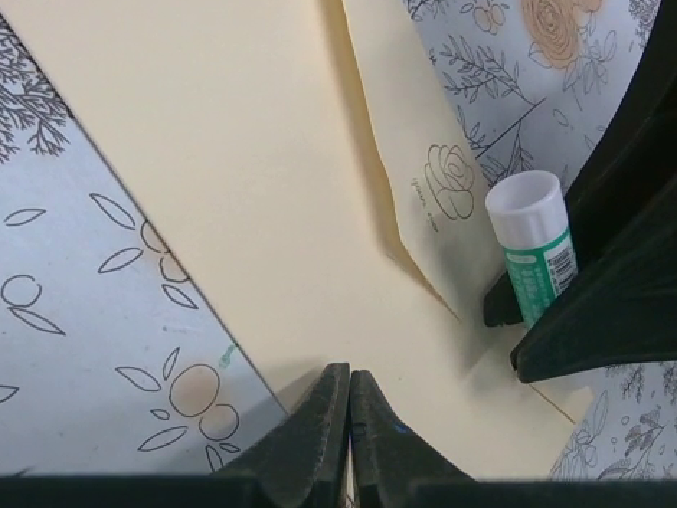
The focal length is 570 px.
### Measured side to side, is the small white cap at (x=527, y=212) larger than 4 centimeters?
Nope.

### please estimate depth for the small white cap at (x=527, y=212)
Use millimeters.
143

